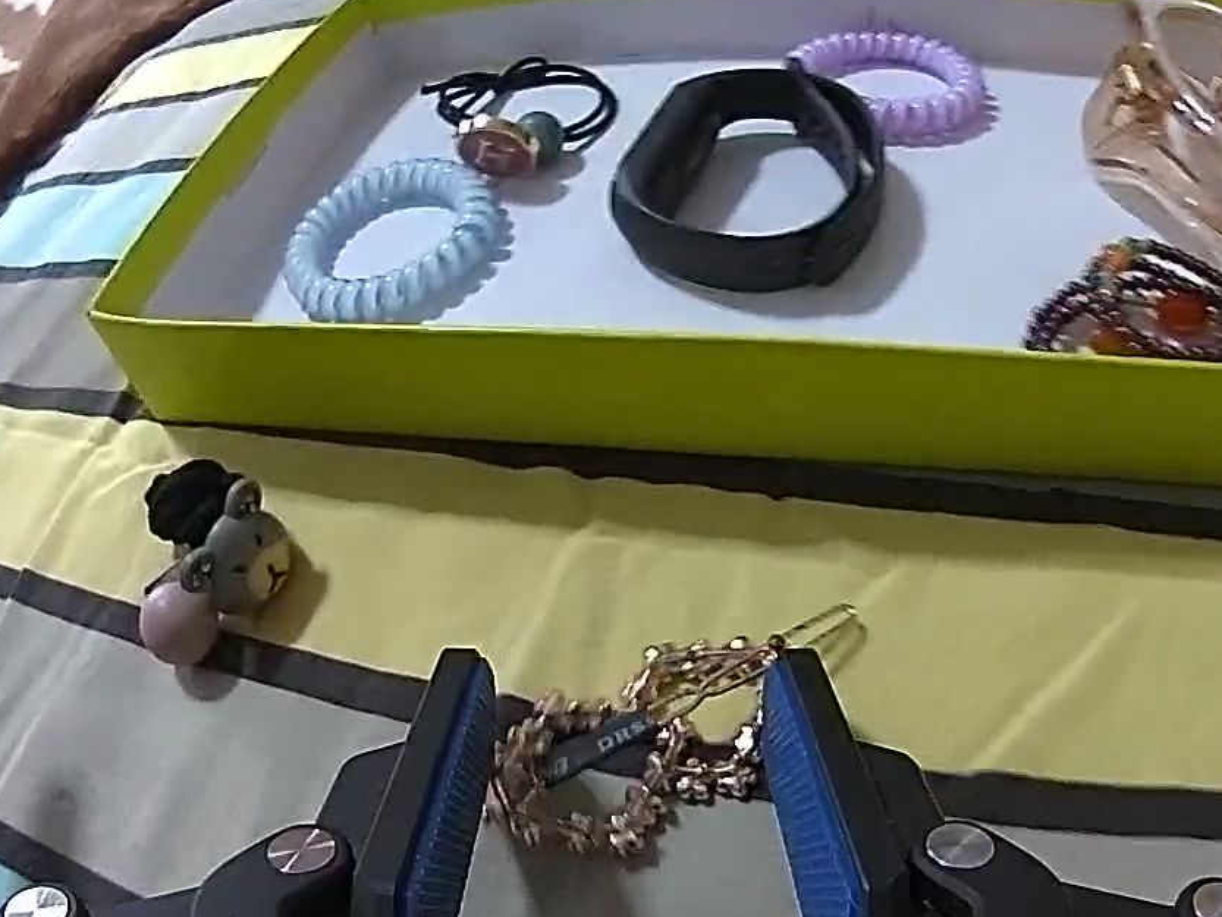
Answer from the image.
If the robot kept only the left half of the image, would the black wristband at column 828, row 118 still be visible?
=> no
Is the black wristband lost if only the right half of the frame is kept?
=> no
